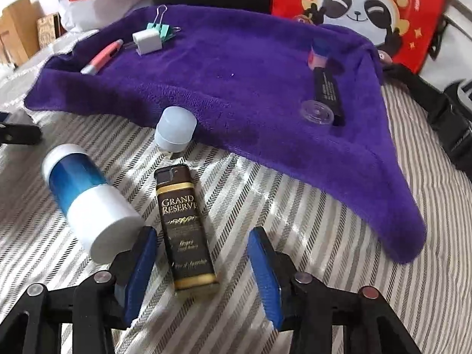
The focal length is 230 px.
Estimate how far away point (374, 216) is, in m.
0.112
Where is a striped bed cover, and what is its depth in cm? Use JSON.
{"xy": [216, 353], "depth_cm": 8.9}
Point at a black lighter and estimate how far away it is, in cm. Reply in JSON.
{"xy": [186, 246], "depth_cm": 11.5}
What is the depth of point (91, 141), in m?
0.178
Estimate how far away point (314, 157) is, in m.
0.122
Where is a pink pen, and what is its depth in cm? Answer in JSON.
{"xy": [110, 50], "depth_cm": 25.2}
